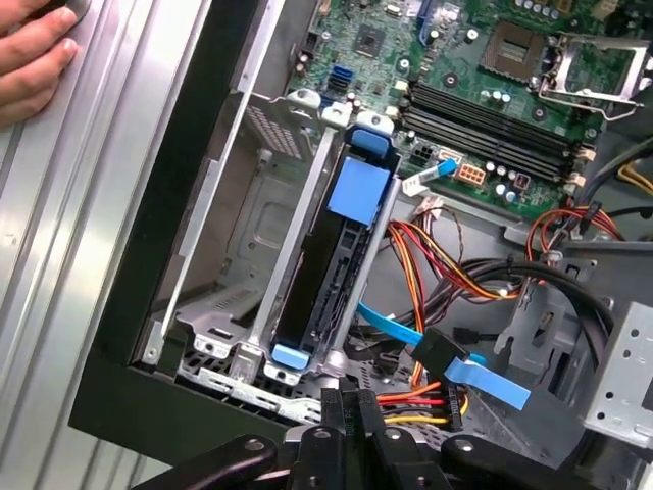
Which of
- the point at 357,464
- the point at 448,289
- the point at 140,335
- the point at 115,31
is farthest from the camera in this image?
the point at 115,31

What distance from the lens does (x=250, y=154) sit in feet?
0.999

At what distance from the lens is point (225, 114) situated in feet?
0.576

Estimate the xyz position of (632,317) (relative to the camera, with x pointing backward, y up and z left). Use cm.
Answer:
(-18.1, -3.1, -13.8)

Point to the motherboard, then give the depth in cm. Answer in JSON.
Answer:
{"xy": [490, 92], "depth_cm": 32.5}

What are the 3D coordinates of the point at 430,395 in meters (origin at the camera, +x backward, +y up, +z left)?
(-0.177, -0.064, -0.046)

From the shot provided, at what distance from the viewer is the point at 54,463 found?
0.363 meters

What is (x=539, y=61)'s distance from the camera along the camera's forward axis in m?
0.322

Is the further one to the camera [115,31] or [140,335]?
[115,31]

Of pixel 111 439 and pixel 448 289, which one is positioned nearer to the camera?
pixel 111 439

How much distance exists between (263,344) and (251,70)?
126 mm

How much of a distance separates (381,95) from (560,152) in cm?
15.0

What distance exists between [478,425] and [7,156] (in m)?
0.441

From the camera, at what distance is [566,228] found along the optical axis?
31.3 cm

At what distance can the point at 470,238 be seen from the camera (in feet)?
1.113

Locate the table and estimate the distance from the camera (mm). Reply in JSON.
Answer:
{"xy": [61, 256], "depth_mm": 357}

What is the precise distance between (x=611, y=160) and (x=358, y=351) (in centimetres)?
25.4

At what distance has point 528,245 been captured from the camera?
316 millimetres

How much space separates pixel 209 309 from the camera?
0.224 m

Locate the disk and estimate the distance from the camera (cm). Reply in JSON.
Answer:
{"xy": [336, 270], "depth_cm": 19.4}
